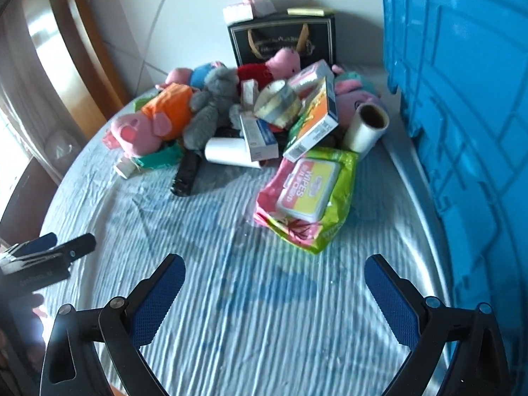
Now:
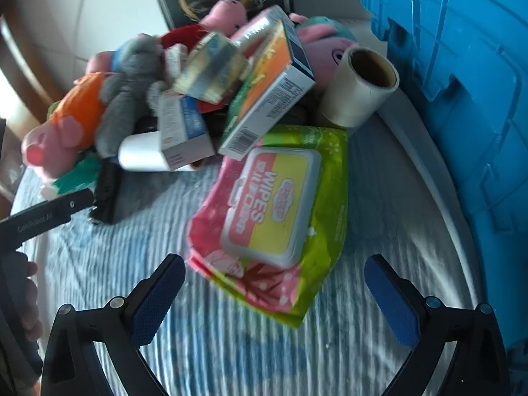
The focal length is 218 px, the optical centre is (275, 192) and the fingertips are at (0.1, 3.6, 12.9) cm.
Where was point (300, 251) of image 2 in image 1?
[322, 213]
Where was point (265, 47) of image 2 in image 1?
[314, 96]
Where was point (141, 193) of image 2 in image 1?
[216, 178]
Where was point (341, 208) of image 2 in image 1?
[348, 194]
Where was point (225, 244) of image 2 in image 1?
[278, 207]
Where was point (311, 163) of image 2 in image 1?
[334, 169]
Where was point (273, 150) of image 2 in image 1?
[312, 160]
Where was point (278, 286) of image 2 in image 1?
[307, 230]
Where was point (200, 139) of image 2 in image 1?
[272, 146]
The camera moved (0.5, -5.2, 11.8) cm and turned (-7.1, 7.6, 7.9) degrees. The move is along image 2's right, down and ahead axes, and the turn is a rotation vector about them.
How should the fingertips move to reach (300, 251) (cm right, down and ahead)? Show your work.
In image 1: (322, 213)
Lens distortion: small
With the camera's turn undone = (322, 213) rotated by (7.1, -7.6, -7.9) degrees = (293, 181)
Parallax in y = 181 − 251 = -70 px
Pixels from centre = 181 − 192 = -11 px
Depth = (focal length × move down − pixels from centre × move ahead) / parallax = (218 × (-5.2) − (-11) × 11.8) / (-70) = (-1133.6 − (-129.8)) / (-70) = -1003.8 / (-70) = 14.3 cm
Right of the camera = (x − centre x) × depth / focal length = (300 − 275) × 14.3 / 218 = 1.6 cm
Down from the camera = (y − centre y) × depth / focal length = (251 − 192) × 14.3 / 218 = 3.9 cm
Offset = (right, down, depth) − fingertips = (1.6, 3.9, 14.3) − (0.1, 3.6, 12.9) = (1.5, 0.3, 1.4) cm
Is that point where the fingertips would close? maybe
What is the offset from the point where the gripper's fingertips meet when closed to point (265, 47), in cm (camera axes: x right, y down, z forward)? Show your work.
In image 1: (314, 96)
Lens distortion: too large to triangulate
Depth by eye ≈ 16.0 cm
Right of the camera ≈ -0.8 cm
Down from the camera ≈ -12.7 cm
Offset = (right, down, depth) − fingertips = (-0.8, -12.7, 16.0) − (0.1, 3.6, 12.9) = (-0.9, -16.3, 3.1) cm
Is that point where the fingertips would close? no
